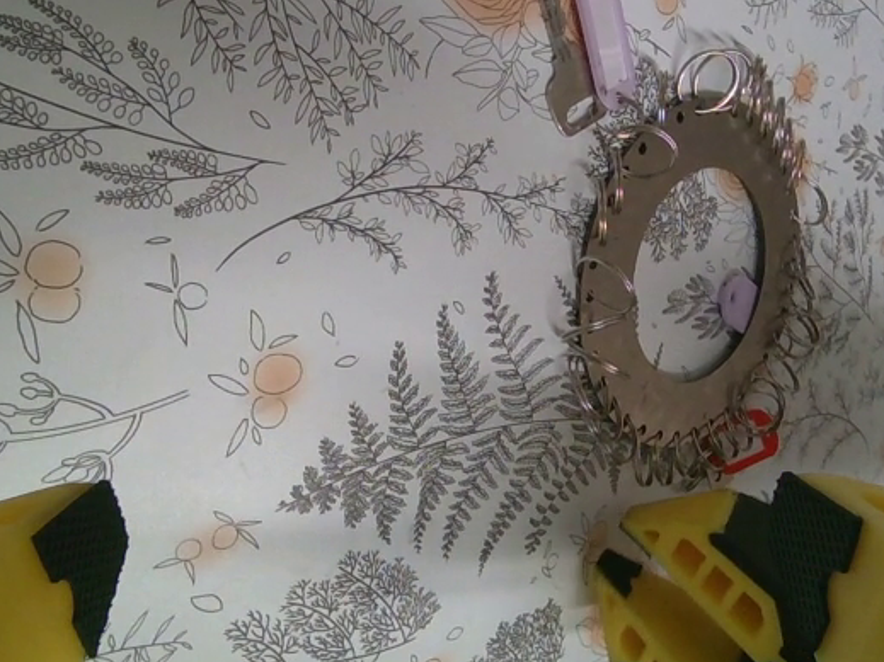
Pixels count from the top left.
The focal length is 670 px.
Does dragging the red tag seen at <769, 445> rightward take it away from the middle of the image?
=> yes
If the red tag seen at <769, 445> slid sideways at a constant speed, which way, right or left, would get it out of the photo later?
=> left
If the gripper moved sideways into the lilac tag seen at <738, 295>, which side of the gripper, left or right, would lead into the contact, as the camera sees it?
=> right
